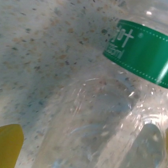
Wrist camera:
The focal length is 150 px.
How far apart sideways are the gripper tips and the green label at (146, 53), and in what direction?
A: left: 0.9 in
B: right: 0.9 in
B
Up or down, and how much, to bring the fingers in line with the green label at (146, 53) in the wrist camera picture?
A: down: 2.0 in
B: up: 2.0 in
B
